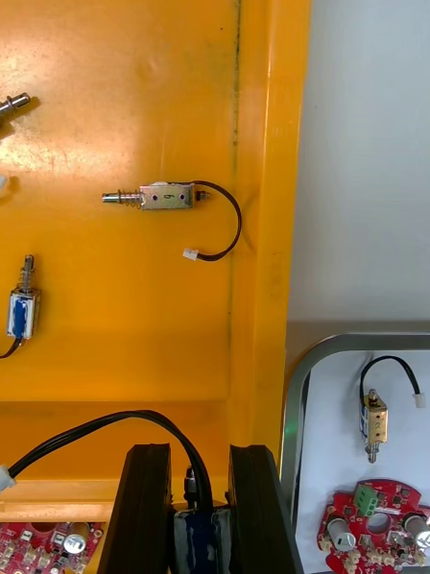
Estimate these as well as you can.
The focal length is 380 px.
**What is the distance between the camera and pixel <262, 202>?**
0.164m.

**Can you estimate how far pixel <200, 131> is from pixel <153, 59>?**
0.046m.

**Pixel <331, 468> — depth?**
0.292m.

**Am I right that pixel <200, 131> is closer to the camera than pixel <405, 377>, or not?**
Yes.

